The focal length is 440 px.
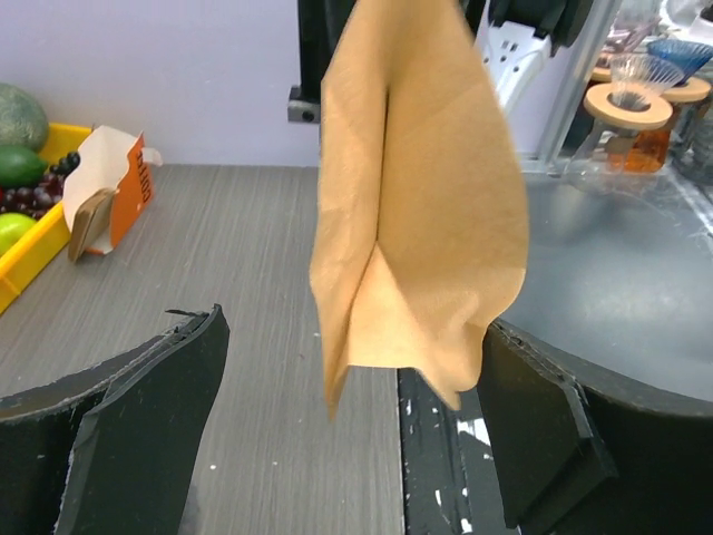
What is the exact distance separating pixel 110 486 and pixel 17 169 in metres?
0.739

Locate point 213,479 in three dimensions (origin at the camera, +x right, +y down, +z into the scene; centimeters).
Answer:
(-14.2, 20.7, 42.8)

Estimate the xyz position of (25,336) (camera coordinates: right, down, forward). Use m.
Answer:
(-0.410, 0.081, 0.533)

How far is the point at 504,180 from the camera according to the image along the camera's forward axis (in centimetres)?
11.7

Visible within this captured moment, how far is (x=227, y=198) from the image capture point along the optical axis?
28.22 inches

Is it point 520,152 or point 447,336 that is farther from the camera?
point 520,152

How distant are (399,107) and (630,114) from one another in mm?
662

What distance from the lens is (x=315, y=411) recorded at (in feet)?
1.563

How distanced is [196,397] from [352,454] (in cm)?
35.9

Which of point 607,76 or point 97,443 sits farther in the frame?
point 607,76

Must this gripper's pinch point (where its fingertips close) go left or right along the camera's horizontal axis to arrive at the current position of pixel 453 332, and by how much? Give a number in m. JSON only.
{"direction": "right", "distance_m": 0.033}

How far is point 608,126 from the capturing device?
70.0 centimetres

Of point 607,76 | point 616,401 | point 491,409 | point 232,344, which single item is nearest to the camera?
point 616,401

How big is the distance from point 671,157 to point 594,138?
7.14 inches

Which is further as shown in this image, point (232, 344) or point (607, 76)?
point (607, 76)

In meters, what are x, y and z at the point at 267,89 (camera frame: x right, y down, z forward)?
(-0.147, -0.295, 0.714)

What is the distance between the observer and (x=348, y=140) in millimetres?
116

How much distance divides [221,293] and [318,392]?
7.75 inches

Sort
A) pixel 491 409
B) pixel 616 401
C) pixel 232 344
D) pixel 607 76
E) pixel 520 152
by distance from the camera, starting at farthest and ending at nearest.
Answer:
pixel 520 152 → pixel 607 76 → pixel 232 344 → pixel 491 409 → pixel 616 401

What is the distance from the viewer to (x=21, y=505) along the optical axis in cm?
6.0

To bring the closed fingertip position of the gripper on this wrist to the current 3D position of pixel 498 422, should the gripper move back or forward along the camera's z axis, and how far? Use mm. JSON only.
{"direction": "back", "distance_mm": 27}

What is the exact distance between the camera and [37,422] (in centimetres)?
6.1

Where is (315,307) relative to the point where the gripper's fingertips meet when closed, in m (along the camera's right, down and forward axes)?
(-0.051, 0.030, 0.424)

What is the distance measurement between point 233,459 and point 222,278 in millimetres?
250

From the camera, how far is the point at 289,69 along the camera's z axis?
0.691 metres

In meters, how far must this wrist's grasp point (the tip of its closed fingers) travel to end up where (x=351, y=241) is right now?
0.037

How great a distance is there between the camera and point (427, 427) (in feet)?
1.532
